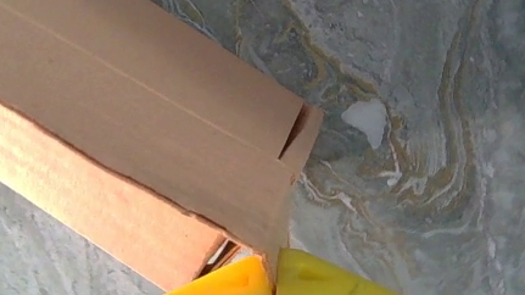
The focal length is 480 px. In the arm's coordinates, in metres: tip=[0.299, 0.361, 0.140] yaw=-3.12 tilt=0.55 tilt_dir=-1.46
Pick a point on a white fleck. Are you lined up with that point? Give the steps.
White fleck: pixel (364, 122)
Where the gripper would land: (287, 205)
Offset right in the image ≈ 0.035 m
Offset up in the image ≈ 0.036 m
Image right, in the arm's axes = (cos(yaw), sin(yaw)) = (cos(-3.12), sin(-3.12)) = (-1.000, -0.022)
Image up, in the arm's axes = (-sin(yaw), cos(yaw)) = (0.022, -1.000)
Move = offset right × image right + offset up × image up = 0.035 × (-1.000, -0.022) + 0.036 × (0.022, -1.000) = (-0.034, -0.037) m
Goal = tip + move = (0.299, 0.361) + (-0.034, -0.037) = (0.265, 0.324) m
Length of the move = √((-0.034)² + (-0.037)²) = 0.050 m
Lined up (within 0.02 m)? 0.050 ≥ 0.02, so no
